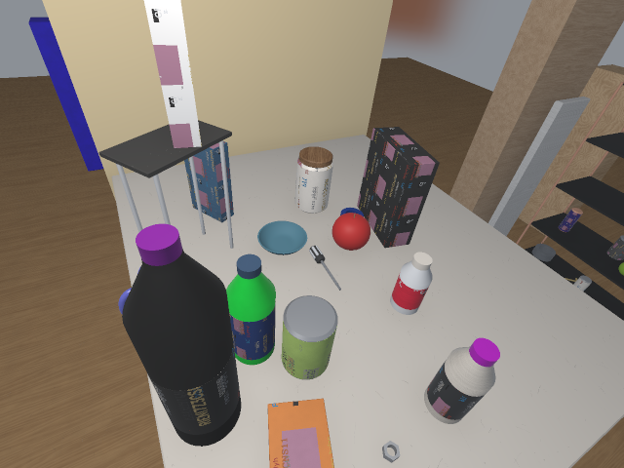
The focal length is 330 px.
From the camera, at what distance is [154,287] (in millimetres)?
254

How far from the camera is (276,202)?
822mm

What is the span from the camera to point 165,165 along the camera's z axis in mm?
443

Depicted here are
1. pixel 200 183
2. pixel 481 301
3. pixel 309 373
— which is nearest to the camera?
pixel 309 373

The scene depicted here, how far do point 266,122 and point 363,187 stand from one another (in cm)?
37.5

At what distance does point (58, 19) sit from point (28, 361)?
4.245ft

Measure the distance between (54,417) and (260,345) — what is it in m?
1.185

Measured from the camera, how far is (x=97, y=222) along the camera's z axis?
1.944 m

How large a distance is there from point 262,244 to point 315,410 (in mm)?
340

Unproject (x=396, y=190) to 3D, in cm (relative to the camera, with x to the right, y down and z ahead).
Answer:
(16.4, -8.5, 64.9)

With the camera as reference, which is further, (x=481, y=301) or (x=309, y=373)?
(x=481, y=301)

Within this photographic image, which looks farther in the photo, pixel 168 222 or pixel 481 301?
pixel 481 301

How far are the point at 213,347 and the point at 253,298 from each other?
119 mm

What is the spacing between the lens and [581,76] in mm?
1399

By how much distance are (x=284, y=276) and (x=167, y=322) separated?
0.385 meters

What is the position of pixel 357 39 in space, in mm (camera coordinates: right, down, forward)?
(128, -551, 944)

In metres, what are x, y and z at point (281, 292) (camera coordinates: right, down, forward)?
(-0.056, 0.108, 0.610)

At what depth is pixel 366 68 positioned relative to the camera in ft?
3.331

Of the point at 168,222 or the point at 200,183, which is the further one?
the point at 200,183

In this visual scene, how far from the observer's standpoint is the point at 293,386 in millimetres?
482

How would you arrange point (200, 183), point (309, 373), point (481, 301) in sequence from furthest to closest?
1. point (200, 183)
2. point (481, 301)
3. point (309, 373)

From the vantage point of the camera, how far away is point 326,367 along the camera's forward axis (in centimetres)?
49.4

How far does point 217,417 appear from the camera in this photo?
15.01 inches
